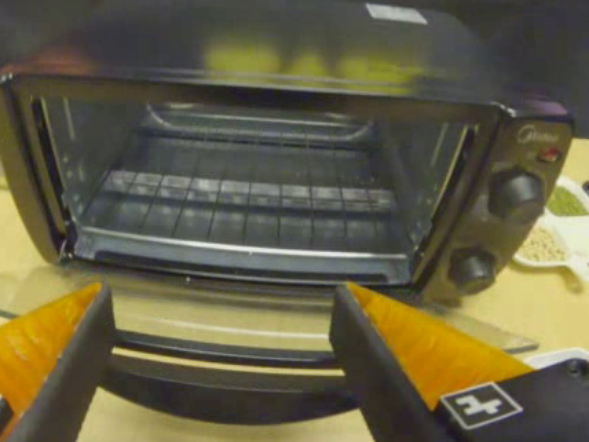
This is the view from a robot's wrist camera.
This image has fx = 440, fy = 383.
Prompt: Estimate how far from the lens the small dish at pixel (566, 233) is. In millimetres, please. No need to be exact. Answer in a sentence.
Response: The distance between the camera and the small dish at pixel (566, 233) comes out to 412 millimetres.

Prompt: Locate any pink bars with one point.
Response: I can't spot any pink bars.

